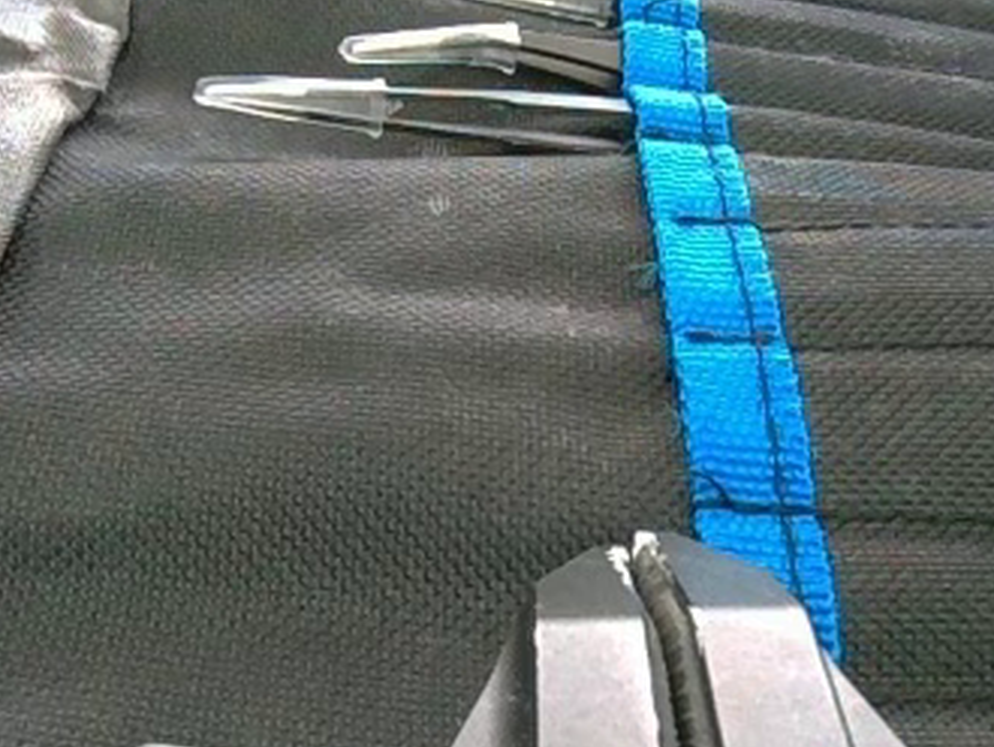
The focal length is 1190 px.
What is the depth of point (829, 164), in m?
0.160
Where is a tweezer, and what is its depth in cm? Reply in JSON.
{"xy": [492, 46], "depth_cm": 17.6}
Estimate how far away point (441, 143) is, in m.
0.165
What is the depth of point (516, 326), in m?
0.136
